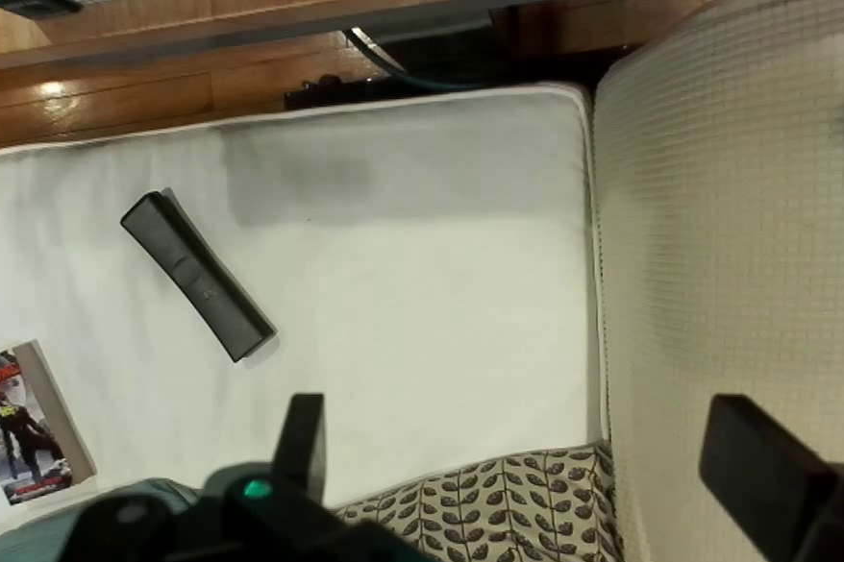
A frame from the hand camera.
[request] If this photo were printed on clear film and viewed from the front, would the book at column 8, row 392 be on the right or left of the black remote at column 157, row 222?
[reply] left
[request] If a laser pointer held at the black remote at column 157, row 222 put its dot on the book at column 8, row 392, in which direction across the image was it shining, right or left?
[reply] left
[request] If this image were a map with north pointing down, which of the black remote at column 157, row 222 or the book at column 8, row 392 would lie further north?
[reply] the book
